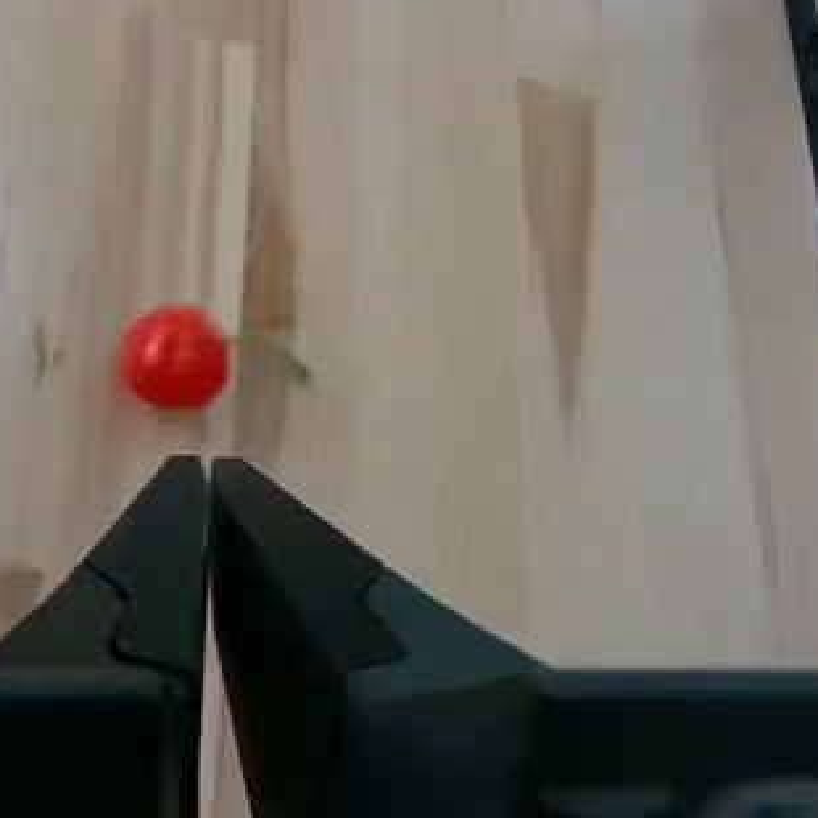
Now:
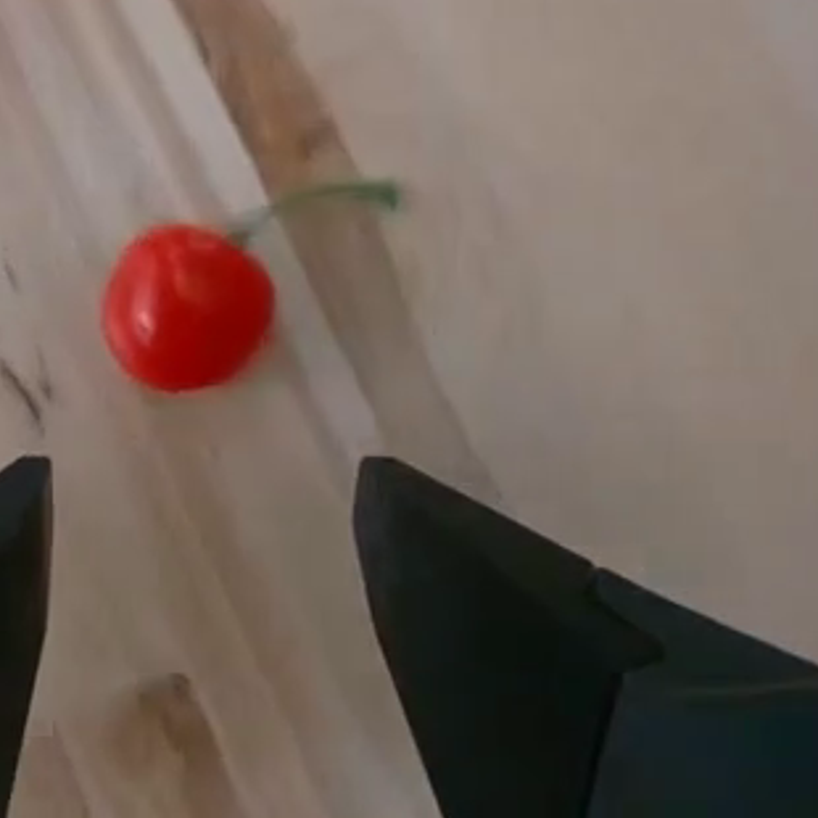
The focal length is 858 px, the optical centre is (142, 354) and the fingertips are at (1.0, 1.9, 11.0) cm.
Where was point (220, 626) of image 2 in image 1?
[80, 556]
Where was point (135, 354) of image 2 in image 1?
[132, 366]
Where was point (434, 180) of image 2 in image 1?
[329, 380]
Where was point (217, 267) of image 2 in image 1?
[206, 349]
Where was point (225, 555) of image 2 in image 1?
[106, 515]
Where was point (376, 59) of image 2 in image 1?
[335, 298]
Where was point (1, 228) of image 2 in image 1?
[81, 257]
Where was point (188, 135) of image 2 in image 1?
[215, 276]
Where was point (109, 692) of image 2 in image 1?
out of view
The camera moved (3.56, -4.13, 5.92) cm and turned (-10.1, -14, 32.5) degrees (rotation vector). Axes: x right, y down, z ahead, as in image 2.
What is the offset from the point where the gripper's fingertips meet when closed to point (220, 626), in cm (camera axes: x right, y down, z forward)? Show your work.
Match in image 1: (80, 556)
Lens distortion: small
Without the rotation = (80, 556) rotated by (10.1, 14, -32.5) degrees = (357, 355)
Shift in y = 355 - 626 = -271 px
Pixels from centre = 355 - 354 = 1 px
Depth = (focal length * move down - pixels from centre * move ahead) / shift = (858 * (-4.13) - 1 * 5.92) / (-271) = (-3543.54 - 5.92) / (-271) = -3549.46 / (-271) = 13.1 cm
Right of the camera = (x - centre x) * depth / focal length = (220 - 142) * 13.1 / 858 = 1.2 cm
Down from the camera = (y - centre y) * depth / focal length = (626 - 354) * 13.1 / 858 = 4.2 cm
Offset = (right, down, depth) - fingertips = (1.2, 4.2, 13.1) - (1.0, 1.9, 11.0) = (0.2, 2.3, 2.1) cm
If I closed now, would that point be between the fingertips? no
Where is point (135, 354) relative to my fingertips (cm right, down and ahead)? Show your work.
Match in image 1: (132, 366)
Lens distortion: small
Without the rotation = (132, 366) rotated by (10.1, 14, -32.5) degrees = (301, 163)
Shift in y = 163 - 354 = -191 px
Pixels from centre = 163 - 354 = -191 px
Depth = (focal length * move down - pixels from centre * move ahead) / shift = (858 * (-4.13) - (-191) * 5.92) / (-191) = (-3543.54 - (-1130.72)) / (-191) = -2412.82 / (-191) = 12.6 cm
Right of the camera = (x - centre x) * depth / focal length = (135 - 142) * 12.6 / 858 = -0.1 cm
Down from the camera = (y - centre y) * depth / focal length = (354 - 354) * 12.6 / 858 = 0.0 cm
Offset = (right, down, depth) - fingertips = (-0.1, 0.0, 12.6) - (1.0, 1.9, 11.0) = (-1.1, -1.9, 1.6) cm
If I closed now, would that point be between the fingertips? no
